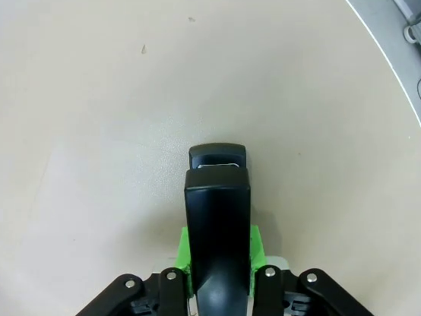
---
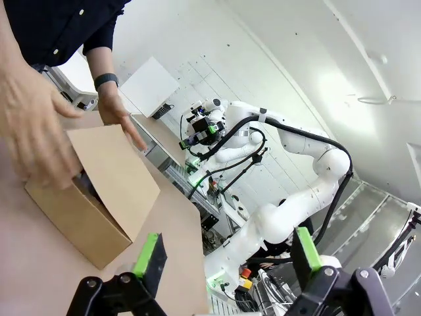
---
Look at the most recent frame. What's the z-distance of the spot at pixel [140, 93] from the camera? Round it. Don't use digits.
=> Two hundred four centimetres
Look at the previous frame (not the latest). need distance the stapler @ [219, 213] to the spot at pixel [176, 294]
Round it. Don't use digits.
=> Four centimetres
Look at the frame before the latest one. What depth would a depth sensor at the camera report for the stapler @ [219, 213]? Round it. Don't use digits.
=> Eleven centimetres
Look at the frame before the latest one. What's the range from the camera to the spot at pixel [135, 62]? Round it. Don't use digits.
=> Fifteen centimetres
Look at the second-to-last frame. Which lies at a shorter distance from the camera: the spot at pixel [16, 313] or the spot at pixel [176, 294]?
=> The spot at pixel [176, 294]
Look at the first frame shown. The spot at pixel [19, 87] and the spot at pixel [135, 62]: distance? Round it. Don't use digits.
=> Nine centimetres
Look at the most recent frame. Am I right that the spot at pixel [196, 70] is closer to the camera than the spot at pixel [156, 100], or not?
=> Nope
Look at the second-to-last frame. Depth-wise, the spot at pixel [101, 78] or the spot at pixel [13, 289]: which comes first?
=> The spot at pixel [101, 78]
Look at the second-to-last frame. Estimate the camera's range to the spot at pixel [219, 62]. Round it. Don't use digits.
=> Fifteen centimetres
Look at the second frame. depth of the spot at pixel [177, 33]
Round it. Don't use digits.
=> Two hundred ninety-one centimetres
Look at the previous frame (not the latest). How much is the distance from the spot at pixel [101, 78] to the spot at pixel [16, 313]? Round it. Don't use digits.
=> Twenty-three centimetres
